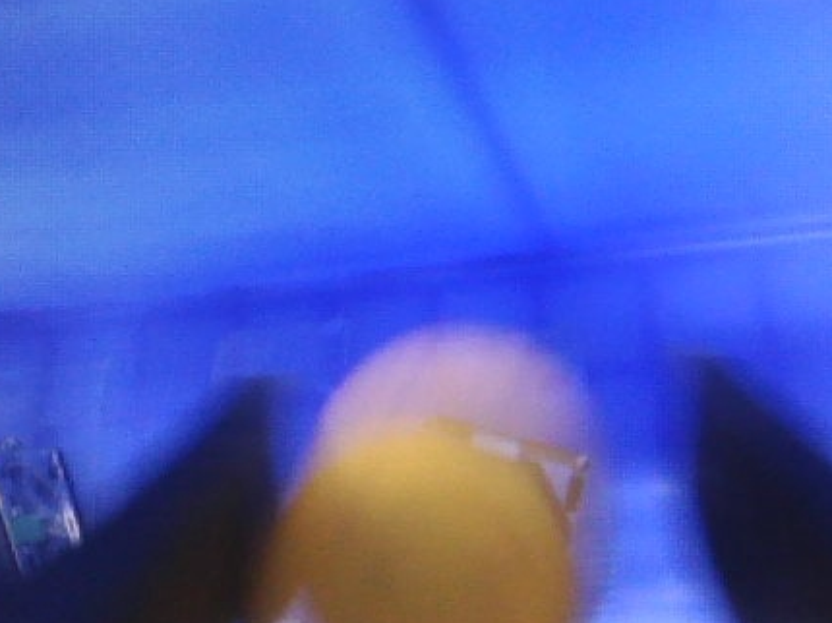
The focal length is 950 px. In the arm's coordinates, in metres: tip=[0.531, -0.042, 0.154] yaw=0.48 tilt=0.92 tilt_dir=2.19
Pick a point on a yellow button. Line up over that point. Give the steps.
Yellow button: pixel (432, 536)
Going straight down, the gripper lands at: (486, 438)
Gap right in the image ≈ -0.005 m
Gap up in the image ≈ -0.012 m
Image right, in the arm's axes = (cos(yaw), sin(yaw)) = (cos(0.48), sin(0.48)) = (0.887, 0.462)
Image up, in the arm's axes = (-sin(yaw), cos(yaw)) = (-0.462, 0.887)
Move = gap right · image right + gap up · image up = -0.005 · (0.887, 0.462) + (-0.012) · (-0.462, 0.887) = (0.001, -0.013) m
New position = tip + move = (0.531, -0.042) + (0.001, -0.013) = (0.532, -0.055) m
Length of the move = √(0.001² + (-0.013)²) = 0.013 m
Lined up to begin with (within 0.02 m)? 0.013 < 0.02, so yes
